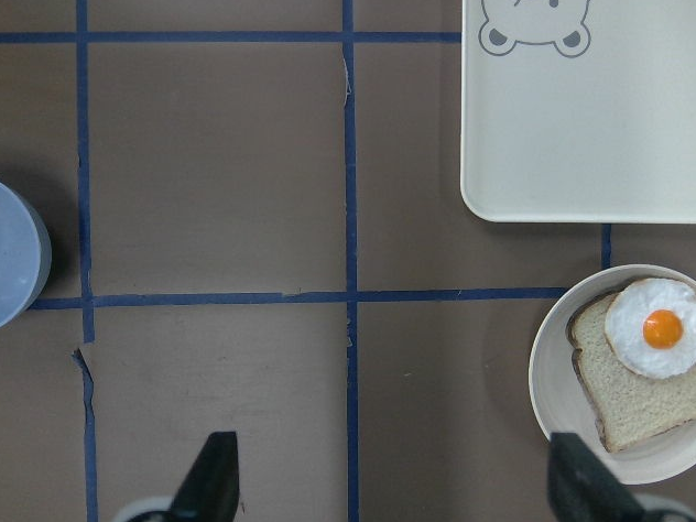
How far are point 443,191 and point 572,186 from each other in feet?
0.395

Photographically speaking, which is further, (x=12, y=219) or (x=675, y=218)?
(x=675, y=218)

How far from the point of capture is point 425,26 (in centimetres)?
47.1

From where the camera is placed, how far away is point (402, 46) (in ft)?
1.545

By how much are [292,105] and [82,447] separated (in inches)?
14.50

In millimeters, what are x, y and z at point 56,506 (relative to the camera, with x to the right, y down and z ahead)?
(-267, 225, 467)

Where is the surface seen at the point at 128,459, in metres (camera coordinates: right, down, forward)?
(-0.202, 0.183, 0.469)

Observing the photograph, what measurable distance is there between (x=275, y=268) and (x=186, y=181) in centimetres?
11.3

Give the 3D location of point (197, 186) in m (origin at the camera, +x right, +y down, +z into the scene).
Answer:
(-0.137, -0.068, 0.467)

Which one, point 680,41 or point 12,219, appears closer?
point 12,219

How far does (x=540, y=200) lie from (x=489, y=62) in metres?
0.137

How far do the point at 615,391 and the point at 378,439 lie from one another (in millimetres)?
220

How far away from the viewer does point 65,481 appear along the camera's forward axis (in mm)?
467

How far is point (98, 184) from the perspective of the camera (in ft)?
1.523

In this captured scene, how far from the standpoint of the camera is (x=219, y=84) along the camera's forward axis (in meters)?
0.466

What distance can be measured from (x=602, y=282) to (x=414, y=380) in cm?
19.3

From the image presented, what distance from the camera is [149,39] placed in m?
0.464

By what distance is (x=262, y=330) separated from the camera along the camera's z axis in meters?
0.471

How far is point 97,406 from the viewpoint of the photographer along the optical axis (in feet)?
1.532

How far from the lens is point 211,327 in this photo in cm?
46.9
